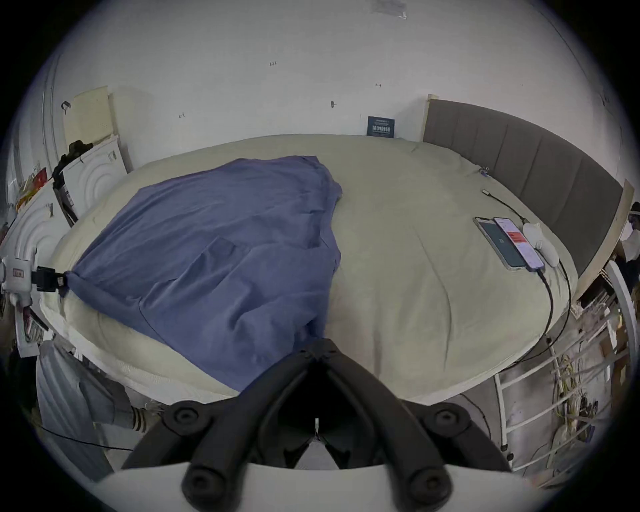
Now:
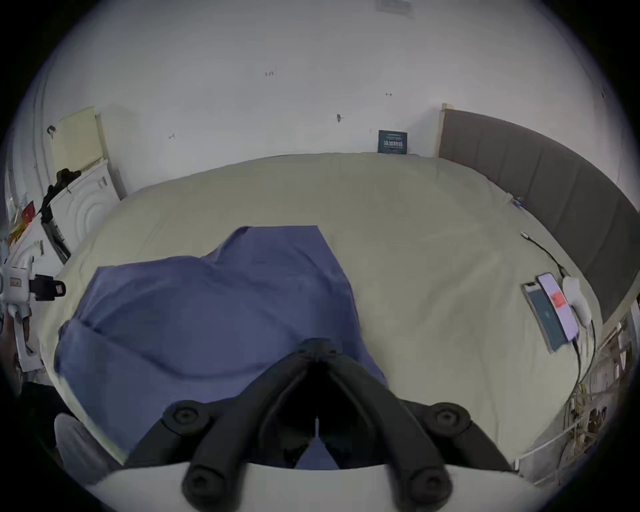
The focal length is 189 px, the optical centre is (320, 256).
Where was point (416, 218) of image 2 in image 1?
[380, 169]
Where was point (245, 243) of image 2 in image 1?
[248, 175]
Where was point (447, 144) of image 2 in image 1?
[430, 130]
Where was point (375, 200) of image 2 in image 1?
[350, 159]
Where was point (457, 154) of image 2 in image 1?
[437, 138]
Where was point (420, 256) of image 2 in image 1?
[376, 187]
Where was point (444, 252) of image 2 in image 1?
[398, 187]
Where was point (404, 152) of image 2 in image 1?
[391, 136]
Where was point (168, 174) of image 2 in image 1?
[176, 150]
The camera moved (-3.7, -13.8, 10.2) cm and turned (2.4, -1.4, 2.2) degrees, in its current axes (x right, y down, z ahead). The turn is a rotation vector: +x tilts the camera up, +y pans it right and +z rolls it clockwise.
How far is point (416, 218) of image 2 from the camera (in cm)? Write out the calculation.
In image 1: (380, 169)
Lens distortion: too large to triangulate
Depth by eye ≈ 35.7 cm
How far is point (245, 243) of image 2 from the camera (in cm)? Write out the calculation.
In image 1: (248, 175)
Lens distortion: too large to triangulate
Depth by eye ≈ 28.4 cm
